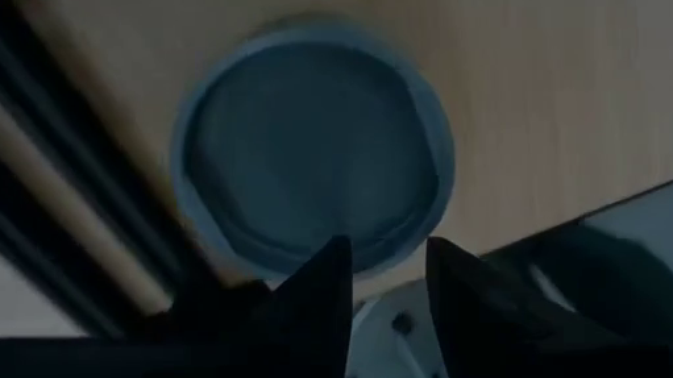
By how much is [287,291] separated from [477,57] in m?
0.144

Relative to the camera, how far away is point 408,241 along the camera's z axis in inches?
6.14

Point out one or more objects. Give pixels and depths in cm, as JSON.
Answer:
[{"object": "can", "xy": [315, 156], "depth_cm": 14.6}]

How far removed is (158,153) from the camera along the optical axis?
0.672ft

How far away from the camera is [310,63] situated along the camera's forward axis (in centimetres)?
13.5

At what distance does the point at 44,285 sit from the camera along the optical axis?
0.221m

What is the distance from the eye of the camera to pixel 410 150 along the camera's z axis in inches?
5.74

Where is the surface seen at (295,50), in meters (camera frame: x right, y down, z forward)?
(-0.013, -0.043, 0.133)

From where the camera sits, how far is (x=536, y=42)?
6.96 inches

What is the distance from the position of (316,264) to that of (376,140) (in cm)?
6.9

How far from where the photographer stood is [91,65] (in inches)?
7.20

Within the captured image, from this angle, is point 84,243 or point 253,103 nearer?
point 253,103

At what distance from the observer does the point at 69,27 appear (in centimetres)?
17.4

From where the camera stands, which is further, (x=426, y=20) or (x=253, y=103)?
(x=426, y=20)

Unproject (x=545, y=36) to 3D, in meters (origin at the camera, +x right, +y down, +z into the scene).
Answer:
(0.089, -0.065, 0.176)

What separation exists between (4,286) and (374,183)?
0.234 metres

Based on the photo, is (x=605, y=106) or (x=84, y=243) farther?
(x=84, y=243)
